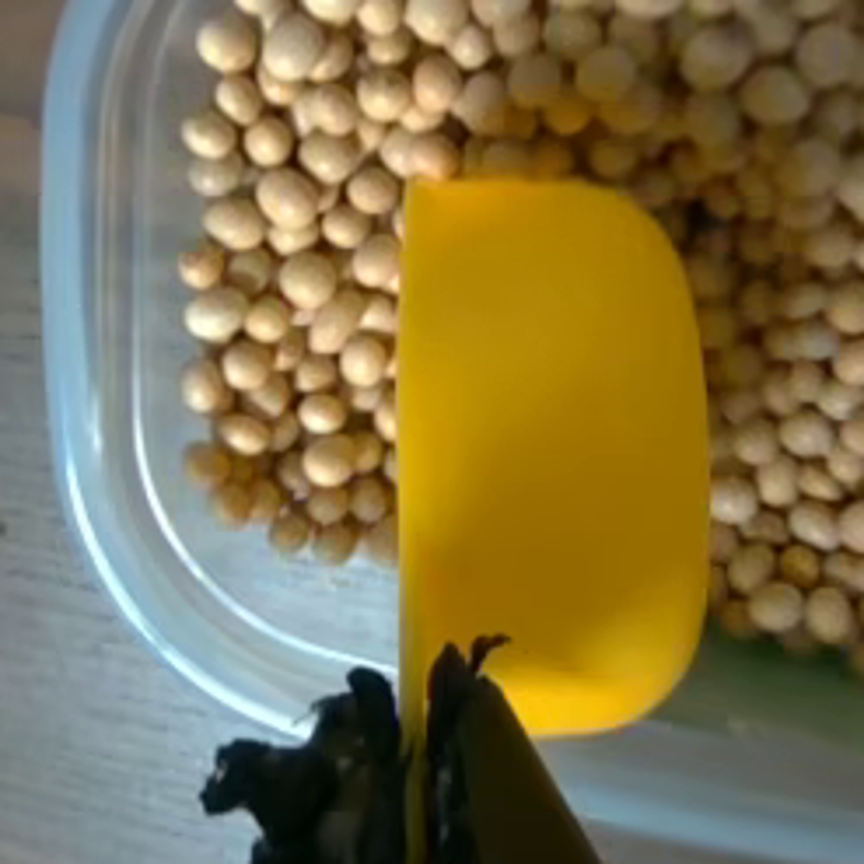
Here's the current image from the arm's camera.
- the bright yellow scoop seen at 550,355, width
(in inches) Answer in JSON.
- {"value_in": 1.3}
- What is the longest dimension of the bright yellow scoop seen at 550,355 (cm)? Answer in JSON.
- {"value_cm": 5.9}
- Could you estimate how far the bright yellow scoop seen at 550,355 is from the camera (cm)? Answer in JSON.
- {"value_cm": 11.9}
